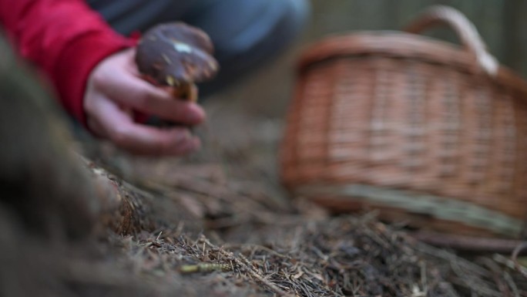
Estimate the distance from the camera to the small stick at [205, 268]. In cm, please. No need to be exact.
In camera coordinates, the small stick at [205, 268] has a depth of 63 cm.

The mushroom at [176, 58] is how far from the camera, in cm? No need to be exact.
The distance between the lens and the mushroom at [176, 58] is 85 cm.

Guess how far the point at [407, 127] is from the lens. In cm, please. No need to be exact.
The distance from the camera to the point at [407, 127] is 115 cm.

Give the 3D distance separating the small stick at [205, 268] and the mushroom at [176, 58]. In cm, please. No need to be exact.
A straight line from the small stick at [205, 268] to the mushroom at [176, 58] would be 30 cm long.

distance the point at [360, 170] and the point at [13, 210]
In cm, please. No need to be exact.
The actual distance between the point at [360, 170] and the point at [13, 210] is close to 70 cm.

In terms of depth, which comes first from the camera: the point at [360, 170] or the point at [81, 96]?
In this photo, of the point at [360, 170] and the point at [81, 96], the one closer to the camera is the point at [81, 96].

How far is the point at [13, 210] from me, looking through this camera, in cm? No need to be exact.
From the lens, the point at [13, 210] is about 53 cm away.

